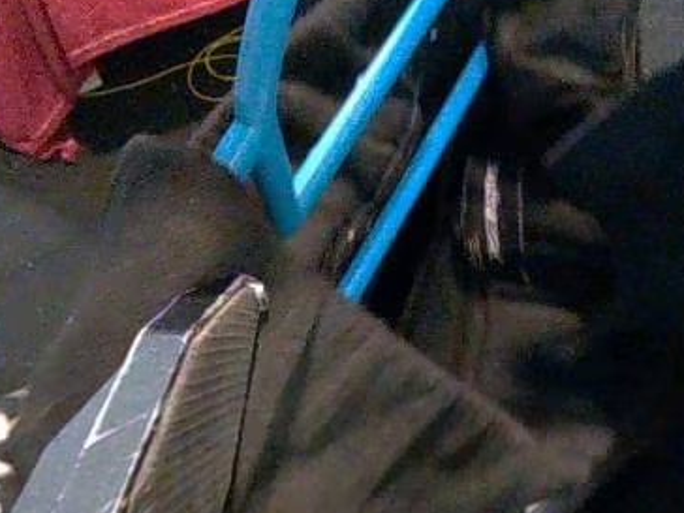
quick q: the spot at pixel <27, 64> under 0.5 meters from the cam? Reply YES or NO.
NO

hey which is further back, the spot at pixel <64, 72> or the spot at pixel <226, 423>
The spot at pixel <64, 72>

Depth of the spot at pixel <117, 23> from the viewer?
1.037 meters

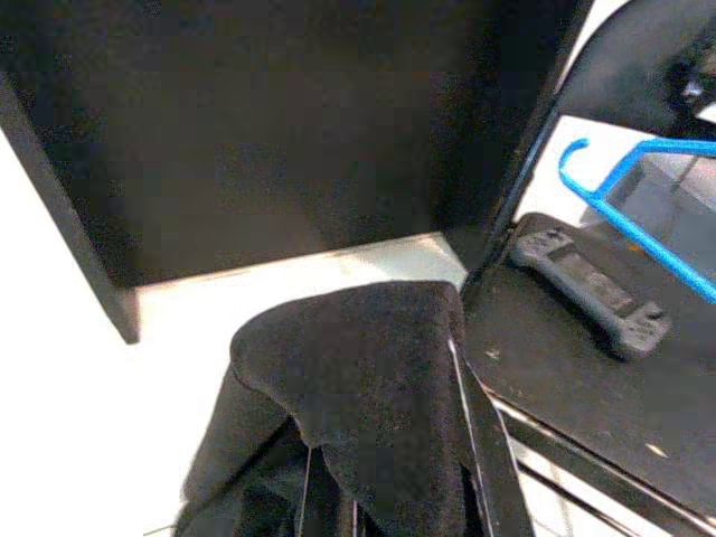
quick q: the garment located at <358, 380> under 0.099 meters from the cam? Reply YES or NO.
YES

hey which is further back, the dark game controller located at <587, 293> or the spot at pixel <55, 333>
The spot at pixel <55, 333>

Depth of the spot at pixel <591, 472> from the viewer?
0.473 meters

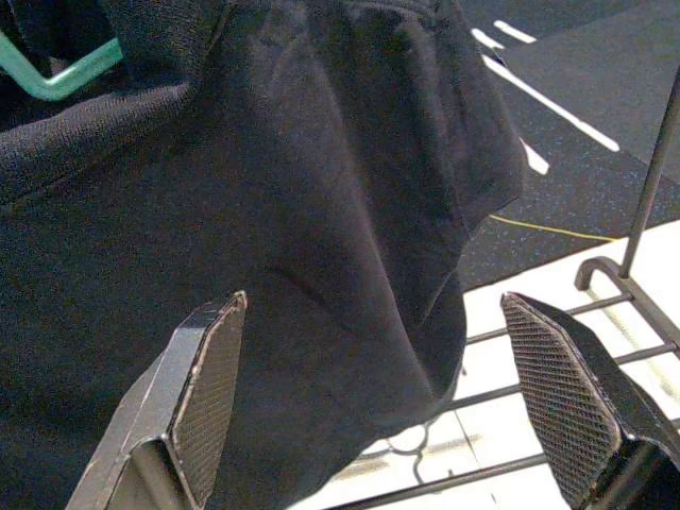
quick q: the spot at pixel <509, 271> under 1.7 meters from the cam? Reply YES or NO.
YES

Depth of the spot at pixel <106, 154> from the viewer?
0.122 meters

